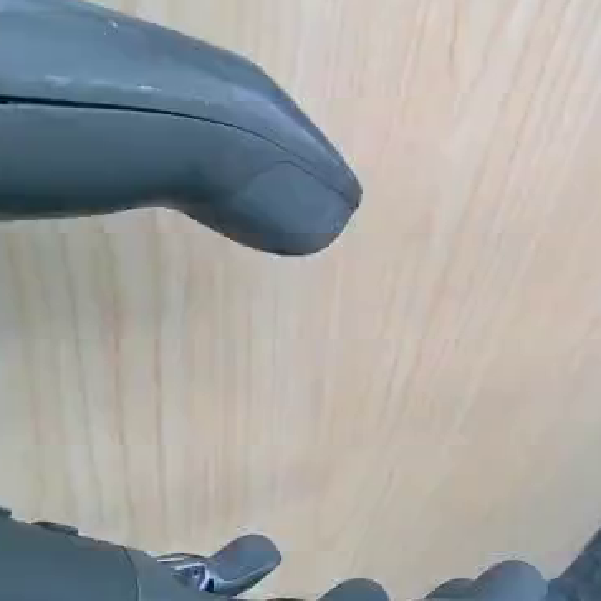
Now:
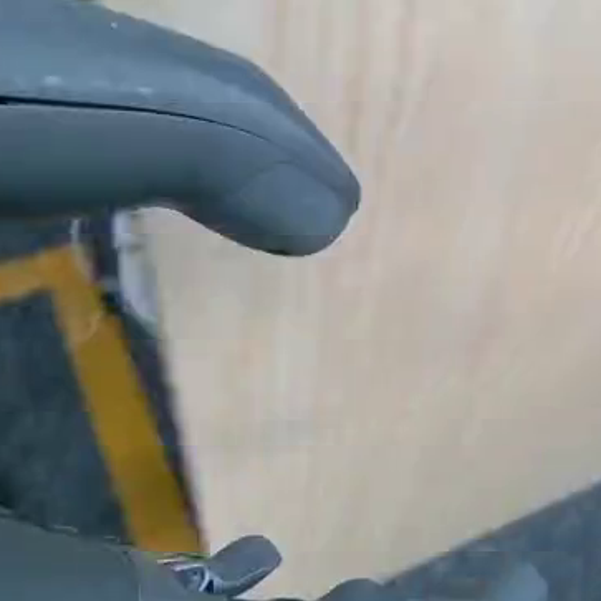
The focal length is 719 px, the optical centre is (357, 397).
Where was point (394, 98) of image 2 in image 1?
[162, 293]
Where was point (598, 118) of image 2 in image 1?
[389, 298]
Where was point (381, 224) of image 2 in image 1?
[174, 400]
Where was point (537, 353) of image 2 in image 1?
[382, 501]
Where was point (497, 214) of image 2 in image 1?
[302, 384]
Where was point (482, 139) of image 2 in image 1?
[268, 322]
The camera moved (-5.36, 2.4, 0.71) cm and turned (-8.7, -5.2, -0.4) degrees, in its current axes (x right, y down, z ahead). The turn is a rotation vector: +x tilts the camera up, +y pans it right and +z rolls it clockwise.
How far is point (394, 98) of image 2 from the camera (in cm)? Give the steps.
Match in image 1: (162, 293)
Lens distortion: small
Without the rotation = (162, 293) rotated by (8.7, 5.2, 0.4) degrees = (226, 180)
Parallax in x = 226 − 394 = -168 px
Pixels from centre = 226 − 357 = -131 px
Depth = (focal length × move right − pixels from centre × move ahead) / parallax = (719 × (-5.36) − (-131) × 0.71) / (-168) = (-3853.84 − (-93.01)) / (-168) = -3760.83 / (-168) = 22.4 cm
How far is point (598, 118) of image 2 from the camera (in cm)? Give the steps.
Match in image 1: (389, 298)
Lens distortion: small
Without the rotation = (389, 298) rotated by (8.7, 5.2, 0.4) degrees = (458, 183)
Parallax in x = 458 − 598 = -140 px
Pixels from centre = 458 − 357 = 101 px
Depth = (focal length × move right − pixels from centre × move ahead) / parallax = (719 × (-5.36) − 101 × 0.71) / (-140) = (-3853.84 − 71.71) / (-140) = -3925.55 / (-140) = 28.0 cm
